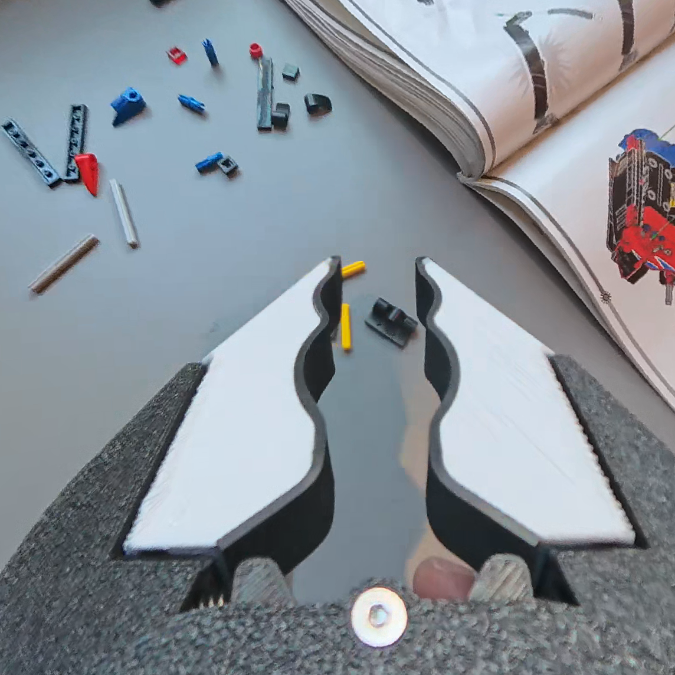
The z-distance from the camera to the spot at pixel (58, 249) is 10.2 inches.
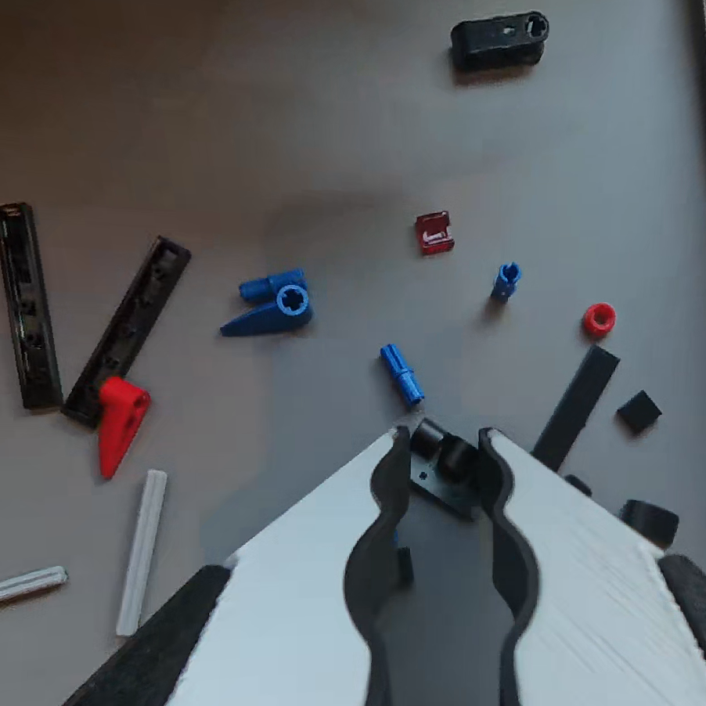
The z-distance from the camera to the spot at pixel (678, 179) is 6.5 inches.
